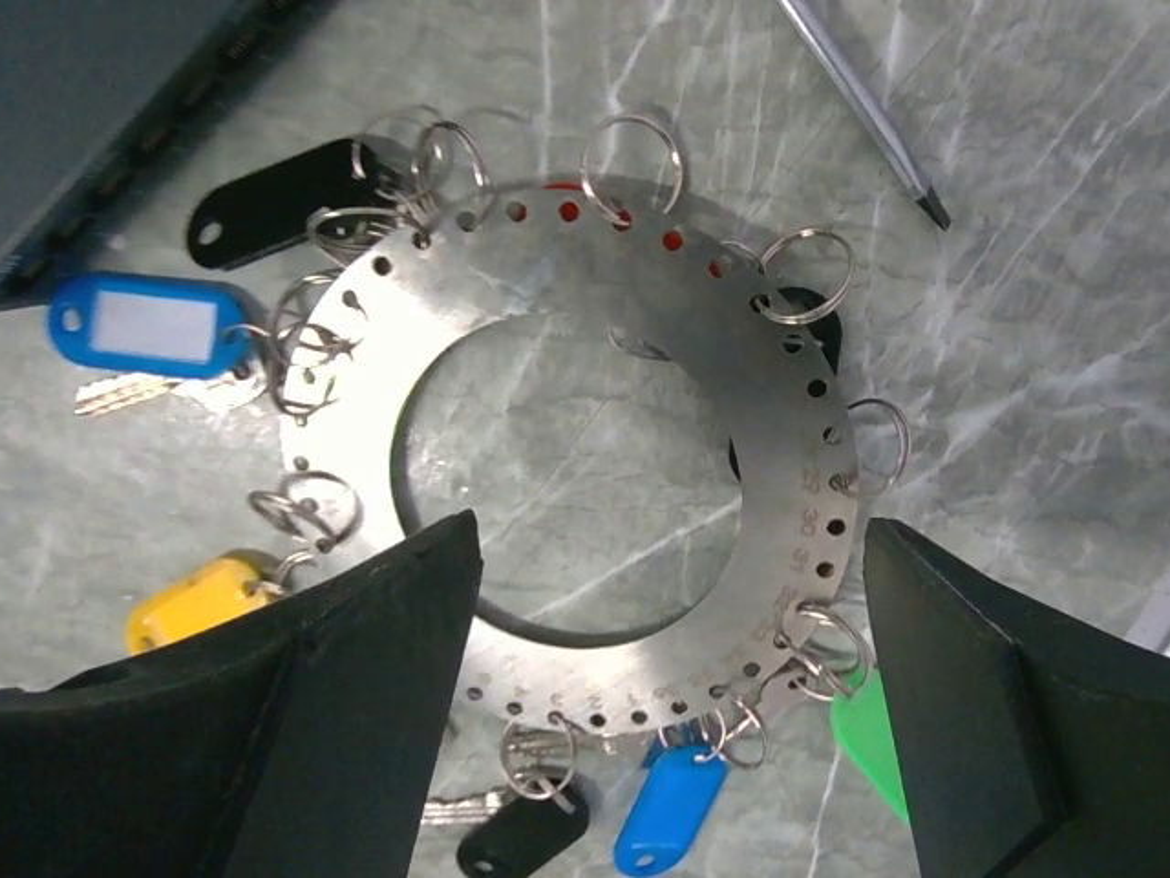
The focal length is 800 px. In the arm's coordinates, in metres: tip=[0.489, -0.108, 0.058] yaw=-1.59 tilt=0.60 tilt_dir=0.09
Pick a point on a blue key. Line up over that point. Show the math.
Blue key: pixel (130, 321)
Spot straight below the gripper: (692, 462)
Offset right in the picture ≈ -0.134 m
Offset up in the picture ≈ 0.034 m
Picture right, in the arm's axes = (cos(yaw), sin(yaw)) = (cos(-1.59), sin(-1.59)) = (-0.019, -1.000)
Picture up, in the arm's axes = (-sin(yaw), cos(yaw)) = (1.000, -0.019)
Move = offset right * picture right + offset up * picture up = -0.134 * (-0.019, -1.000) + 0.034 * (1.000, -0.019) = (0.037, 0.133) m
New position = tip + move = (0.489, -0.108) + (0.037, 0.133) = (0.526, 0.025) m
Length of the move = sqrt(0.037^2 + 0.133^2) = 0.138 m
Lined up before the move (within 0.02 m)? 0.138 >= 0.02, so no
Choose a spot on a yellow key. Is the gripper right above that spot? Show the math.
Yellow key: pixel (216, 595)
Spot straight below the gripper: (692, 462)
Offset right in the picture ≈ -0.125 m
Offset up in the picture ≈ -0.038 m
Picture right, in the arm's axes = (cos(yaw), sin(yaw)) = (cos(-1.59), sin(-1.59)) = (-0.019, -1.000)
Picture up, in the arm's axes = (-sin(yaw), cos(yaw)) = (1.000, -0.019)
Move = offset right * picture right + offset up * picture up = -0.125 * (-0.019, -1.000) + (-0.038) * (1.000, -0.019) = (-0.036, 0.126) m
New position = tip + move = (0.489, -0.108) + (-0.036, 0.126) = (0.453, 0.018) m
Length of the move = sqrt((-0.036)^2 + 0.126^2) = 0.131 m
Lined up (within 0.02 m)? 0.131 >= 0.02, so no
